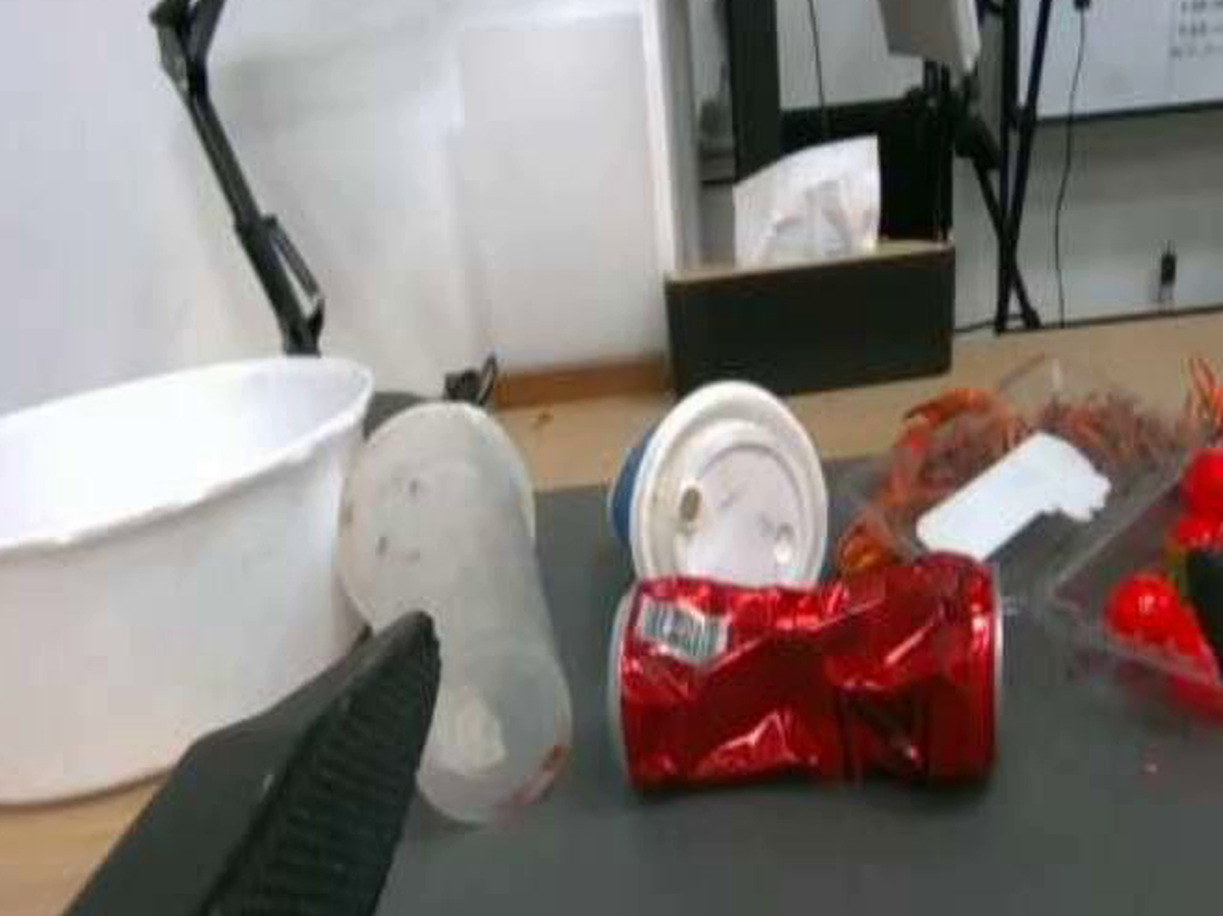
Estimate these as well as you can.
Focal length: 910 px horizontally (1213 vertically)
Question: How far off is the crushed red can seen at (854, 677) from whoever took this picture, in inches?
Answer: 12.2 in

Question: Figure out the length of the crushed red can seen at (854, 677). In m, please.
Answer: 0.130 m

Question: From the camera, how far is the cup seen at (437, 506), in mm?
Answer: 366 mm

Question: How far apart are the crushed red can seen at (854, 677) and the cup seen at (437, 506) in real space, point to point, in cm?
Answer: 17.6 cm

